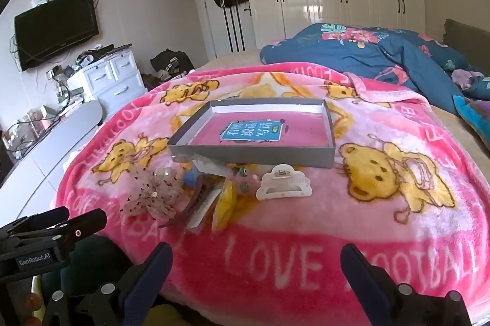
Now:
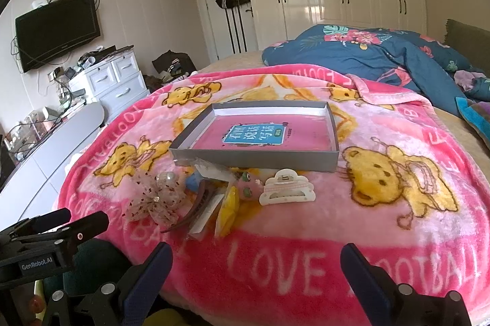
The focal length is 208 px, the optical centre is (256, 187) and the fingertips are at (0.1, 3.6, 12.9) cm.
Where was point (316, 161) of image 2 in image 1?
[313, 157]
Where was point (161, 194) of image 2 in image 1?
[159, 190]
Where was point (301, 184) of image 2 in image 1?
[298, 179]
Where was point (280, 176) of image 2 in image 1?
[276, 171]
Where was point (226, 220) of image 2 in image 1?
[223, 215]
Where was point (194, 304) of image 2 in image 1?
[191, 300]
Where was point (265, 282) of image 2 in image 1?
[262, 276]
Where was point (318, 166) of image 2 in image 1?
[315, 162]
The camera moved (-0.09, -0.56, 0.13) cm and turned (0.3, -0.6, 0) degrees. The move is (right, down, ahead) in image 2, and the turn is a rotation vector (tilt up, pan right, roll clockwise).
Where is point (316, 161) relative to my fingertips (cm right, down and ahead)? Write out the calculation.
Same point in image 1: (313, 157)
Lens distortion: small
With the camera's turn undone = (313, 157) rotated by (-0.3, 0.6, 0) degrees = (315, 158)
Parallax in y = 158 − 161 = -3 px, too small to triangulate
Estimated depth ≈ 31.8 cm
Right of the camera ≈ 9.5 cm
Down from the camera ≈ -4.1 cm
From the fingertips = (right, down, depth) − fingertips = (9.5, -4.1, 31.8) − (0.1, 3.6, 12.9) = (9.4, -7.7, 18.9) cm
Between the fingers? no
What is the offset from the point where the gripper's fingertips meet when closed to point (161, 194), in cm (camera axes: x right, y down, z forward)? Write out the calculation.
Same point in image 1: (159, 190)
Lens distortion: small
With the camera's turn undone = (159, 190) rotated by (-0.3, 0.6, 0) degrees = (162, 191)
Parallax in y = 191 − 194 = -3 px, too small to triangulate
Estimated depth ≈ 28.4 cm
Right of the camera ≈ -14.0 cm
Down from the camera ≈ 1.1 cm
From the fingertips = (right, down, depth) − fingertips = (-14.0, 1.1, 28.4) − (0.1, 3.6, 12.9) = (-14.1, -2.5, 15.5) cm
Between the fingers? no
